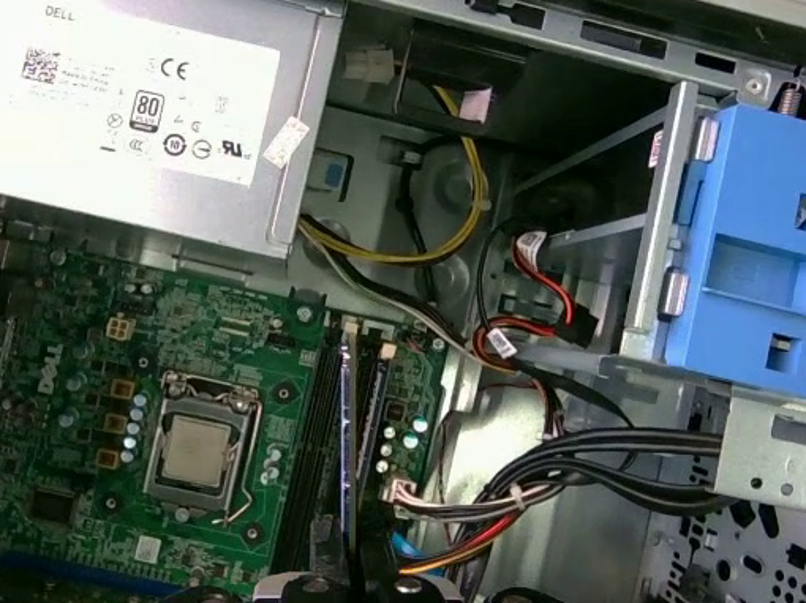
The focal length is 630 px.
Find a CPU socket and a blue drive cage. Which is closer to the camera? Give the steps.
CPU socket: at (209, 417), depth ≈ 32.2 cm
Blue drive cage: at (746, 329), depth ≈ 18.2 cm
Compare the depths: 18.2 < 32.2
Closer: blue drive cage
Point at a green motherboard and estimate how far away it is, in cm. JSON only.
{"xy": [157, 397], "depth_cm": 32.4}
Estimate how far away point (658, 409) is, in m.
0.29
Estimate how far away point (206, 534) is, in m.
0.33
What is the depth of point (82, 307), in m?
0.33
